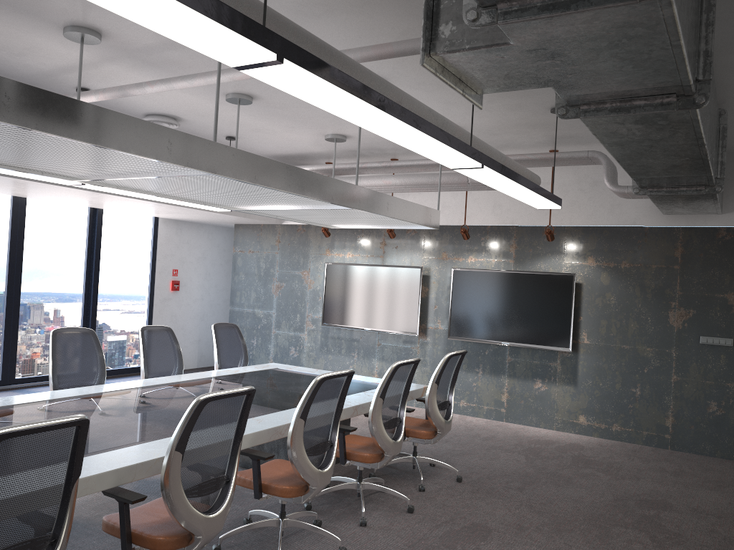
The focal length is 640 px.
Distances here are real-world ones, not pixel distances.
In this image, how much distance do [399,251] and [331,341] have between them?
175cm

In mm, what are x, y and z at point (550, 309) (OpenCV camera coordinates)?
(2253, 419, 7819)

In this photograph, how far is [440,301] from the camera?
28.5 ft

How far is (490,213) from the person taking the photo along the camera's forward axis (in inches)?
330

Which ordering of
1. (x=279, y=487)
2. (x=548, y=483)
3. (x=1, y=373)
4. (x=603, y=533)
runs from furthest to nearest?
(x=1, y=373) > (x=548, y=483) > (x=603, y=533) > (x=279, y=487)

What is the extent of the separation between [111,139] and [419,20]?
6.57ft

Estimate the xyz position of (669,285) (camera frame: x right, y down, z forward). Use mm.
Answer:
(3454, 119, 7267)

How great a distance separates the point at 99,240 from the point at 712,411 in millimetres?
8399

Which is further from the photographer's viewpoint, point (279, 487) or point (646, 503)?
point (646, 503)

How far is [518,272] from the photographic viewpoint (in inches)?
316

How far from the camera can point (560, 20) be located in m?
2.26

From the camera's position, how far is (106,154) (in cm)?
345

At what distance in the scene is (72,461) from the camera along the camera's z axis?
242 cm

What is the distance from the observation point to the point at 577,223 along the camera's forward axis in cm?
782

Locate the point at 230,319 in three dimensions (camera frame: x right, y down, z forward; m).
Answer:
(-2.28, 0.75, 10.62)

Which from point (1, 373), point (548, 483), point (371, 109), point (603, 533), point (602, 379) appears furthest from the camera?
point (1, 373)

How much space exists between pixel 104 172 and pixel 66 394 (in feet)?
5.60

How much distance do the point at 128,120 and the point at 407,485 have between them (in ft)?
12.1

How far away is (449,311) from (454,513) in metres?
3.96

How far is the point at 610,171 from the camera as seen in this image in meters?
6.41

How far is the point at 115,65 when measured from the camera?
5.19 m

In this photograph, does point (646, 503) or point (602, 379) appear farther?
point (602, 379)

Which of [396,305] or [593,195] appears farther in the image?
[396,305]
